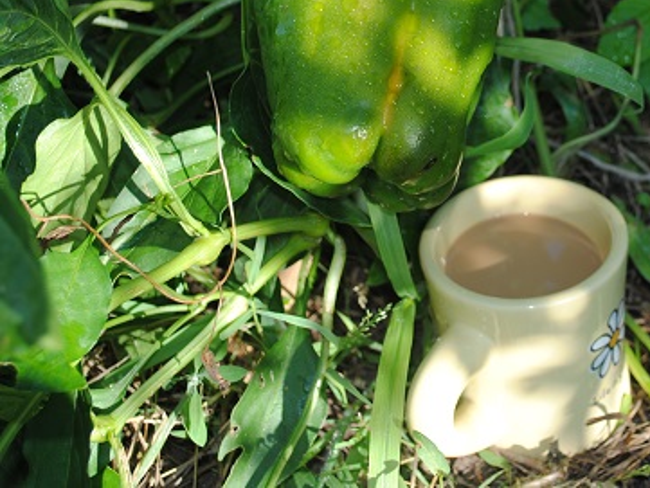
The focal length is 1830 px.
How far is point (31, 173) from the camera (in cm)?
69.3
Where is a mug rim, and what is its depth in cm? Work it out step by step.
Location: (542, 298)
Opposite edges: (420, 254), (627, 240)
Size in the image = √((627 - 420)² + (254 - 240)²) = 207 px
Physical size ≈ 7.7 cm
Depth = focal length × physical size / size in the image = 1830 × 7.7 / 207 = 68.1 cm
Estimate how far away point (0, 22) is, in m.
0.649
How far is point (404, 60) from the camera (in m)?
0.647
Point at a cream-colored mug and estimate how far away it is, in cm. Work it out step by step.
Location: (523, 317)
Opposite edges: (508, 447), (541, 177)
Size in the image = √((541 - 508)² + (447 - 177)²) = 272 px
Physical size ≈ 10.2 cm
Depth = focal length × physical size / size in the image = 1830 × 10.2 / 272 = 68.6 cm
